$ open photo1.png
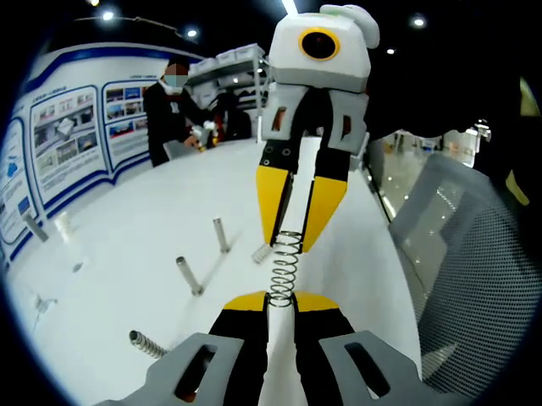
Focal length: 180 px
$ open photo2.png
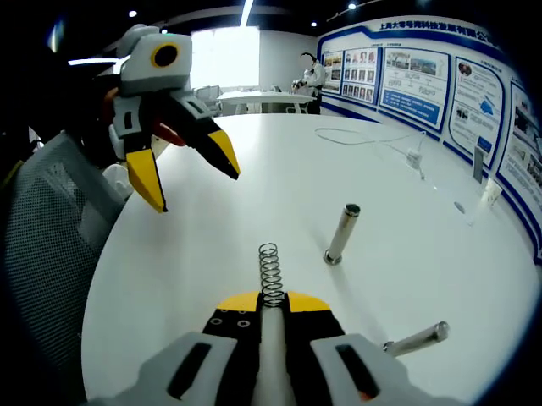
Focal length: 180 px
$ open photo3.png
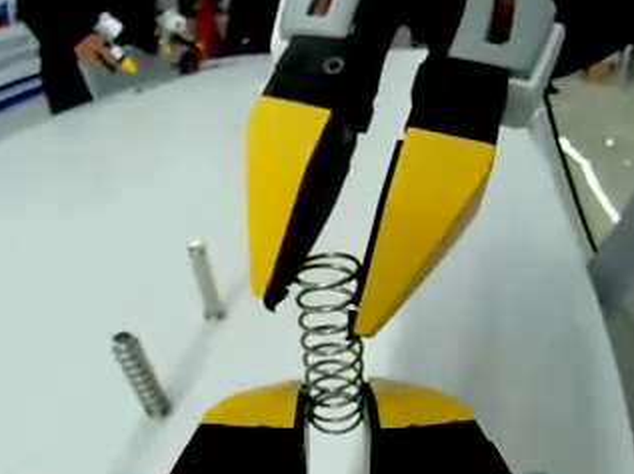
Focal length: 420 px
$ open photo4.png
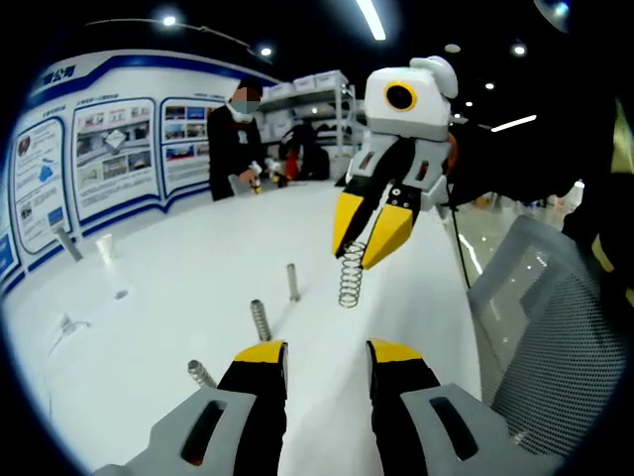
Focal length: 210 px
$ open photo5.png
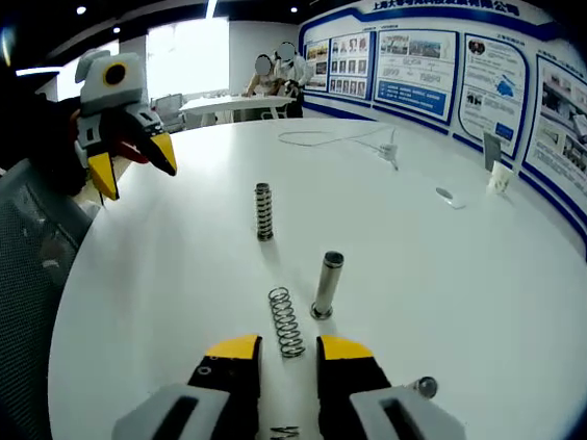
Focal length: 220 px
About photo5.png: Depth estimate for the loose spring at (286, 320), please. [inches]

It's roughly 5.7 inches from the lens.

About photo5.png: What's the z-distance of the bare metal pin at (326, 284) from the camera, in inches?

5.0 inches.

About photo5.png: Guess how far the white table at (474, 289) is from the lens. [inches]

Roughly 6.4 inches from the viewpoint.

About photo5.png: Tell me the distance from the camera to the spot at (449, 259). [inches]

The camera is 7.9 inches from the spot at (449, 259).

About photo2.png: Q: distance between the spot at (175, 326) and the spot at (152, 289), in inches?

roughly 1.6 inches

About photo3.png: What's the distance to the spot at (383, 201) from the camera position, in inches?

Close to 3.5 inches.

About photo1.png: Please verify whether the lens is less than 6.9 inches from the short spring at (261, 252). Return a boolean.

false

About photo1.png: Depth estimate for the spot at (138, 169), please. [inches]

70.0 inches or so.

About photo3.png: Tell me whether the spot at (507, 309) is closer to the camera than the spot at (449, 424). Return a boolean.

false

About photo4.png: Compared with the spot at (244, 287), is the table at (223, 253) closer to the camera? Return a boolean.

false

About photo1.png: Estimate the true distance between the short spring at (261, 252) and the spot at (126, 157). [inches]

approx 91.2 inches

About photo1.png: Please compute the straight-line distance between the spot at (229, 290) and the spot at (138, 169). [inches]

Looks like 94.4 inches.

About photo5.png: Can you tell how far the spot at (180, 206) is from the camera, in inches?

Approximately 10.4 inches.

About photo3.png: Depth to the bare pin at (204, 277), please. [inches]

Approximately 10.4 inches.

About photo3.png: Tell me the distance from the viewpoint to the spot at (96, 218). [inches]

Looks like 16.9 inches.

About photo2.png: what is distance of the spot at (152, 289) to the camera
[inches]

Depth: 4.5 inches.

